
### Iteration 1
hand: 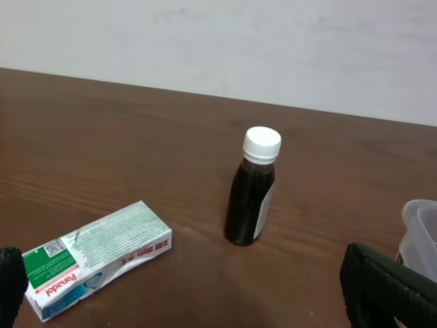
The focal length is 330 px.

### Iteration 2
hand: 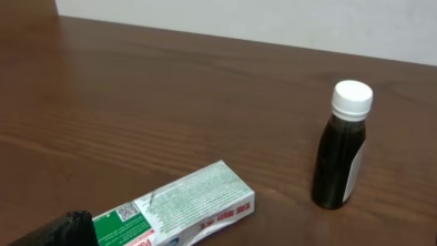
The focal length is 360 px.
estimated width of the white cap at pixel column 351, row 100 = 0.029 m

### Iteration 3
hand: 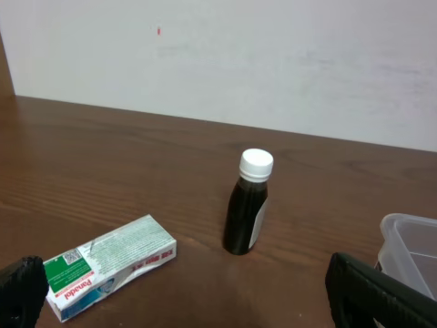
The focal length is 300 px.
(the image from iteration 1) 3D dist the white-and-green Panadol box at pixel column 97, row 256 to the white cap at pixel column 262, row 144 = 0.158 m

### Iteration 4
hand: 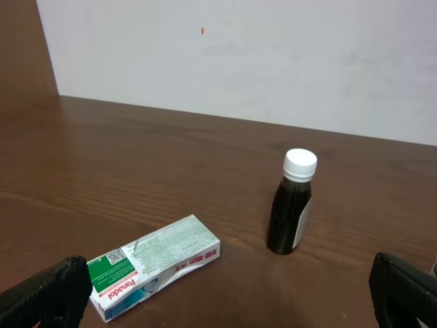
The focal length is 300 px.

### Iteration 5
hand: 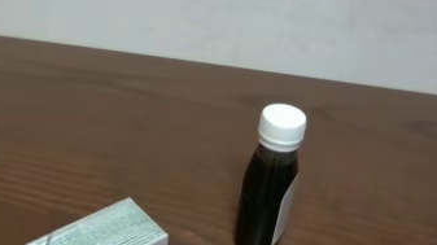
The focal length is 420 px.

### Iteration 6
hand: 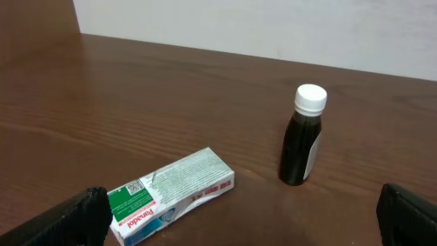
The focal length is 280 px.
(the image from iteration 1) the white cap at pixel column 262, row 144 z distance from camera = 0.266 m
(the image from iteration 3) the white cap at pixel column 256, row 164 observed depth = 0.267 m
